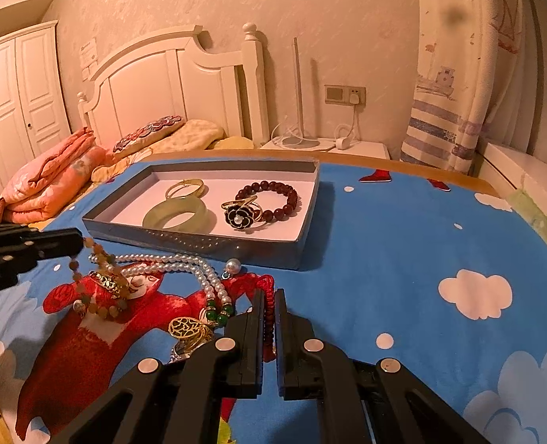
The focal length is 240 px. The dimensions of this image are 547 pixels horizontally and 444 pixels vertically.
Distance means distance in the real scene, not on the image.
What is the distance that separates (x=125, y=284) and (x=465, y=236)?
359 mm

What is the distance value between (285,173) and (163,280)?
0.704 ft

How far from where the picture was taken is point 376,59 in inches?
30.62

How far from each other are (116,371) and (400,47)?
1189 mm

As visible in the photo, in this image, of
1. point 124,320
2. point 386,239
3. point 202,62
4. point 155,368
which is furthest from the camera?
point 202,62

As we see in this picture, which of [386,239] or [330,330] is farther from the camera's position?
[386,239]

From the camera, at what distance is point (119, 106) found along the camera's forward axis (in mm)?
1257

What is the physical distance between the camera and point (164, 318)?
0.170 meters

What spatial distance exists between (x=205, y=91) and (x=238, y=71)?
20.8 centimetres

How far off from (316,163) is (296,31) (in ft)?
2.943

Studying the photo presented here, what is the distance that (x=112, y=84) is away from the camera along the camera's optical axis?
116.7 cm

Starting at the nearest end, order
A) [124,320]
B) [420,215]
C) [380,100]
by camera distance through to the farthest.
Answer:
[124,320] → [420,215] → [380,100]

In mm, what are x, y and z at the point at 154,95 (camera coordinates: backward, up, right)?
(-1147, 740, -674)

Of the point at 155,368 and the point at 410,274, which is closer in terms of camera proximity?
the point at 155,368

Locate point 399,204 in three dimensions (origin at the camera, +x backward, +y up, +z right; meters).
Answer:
(-0.277, 0.023, 0.158)

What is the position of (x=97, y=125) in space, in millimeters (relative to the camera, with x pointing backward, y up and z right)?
(-1416, 768, -1340)

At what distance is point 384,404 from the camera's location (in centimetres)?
5.1

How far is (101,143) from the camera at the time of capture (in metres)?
1.499

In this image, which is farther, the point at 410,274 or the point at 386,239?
the point at 386,239

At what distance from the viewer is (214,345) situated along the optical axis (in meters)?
0.074

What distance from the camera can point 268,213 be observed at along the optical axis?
260 millimetres

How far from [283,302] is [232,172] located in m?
0.282

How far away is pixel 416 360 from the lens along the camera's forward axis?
12.3cm
